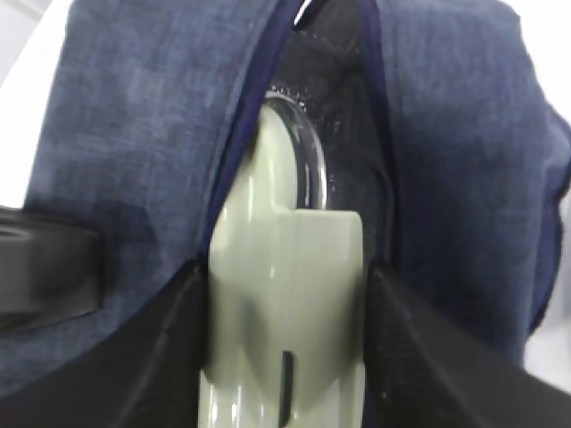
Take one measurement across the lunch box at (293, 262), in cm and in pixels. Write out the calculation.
Actual size ≈ 3.8 cm
Endpoints: (209, 259), (362, 265)
Apparent size = √((362 - 209)² + (265 - 259)²) = 153 px
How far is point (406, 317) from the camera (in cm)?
8.7
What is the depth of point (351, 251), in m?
0.102
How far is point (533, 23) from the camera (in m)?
0.285
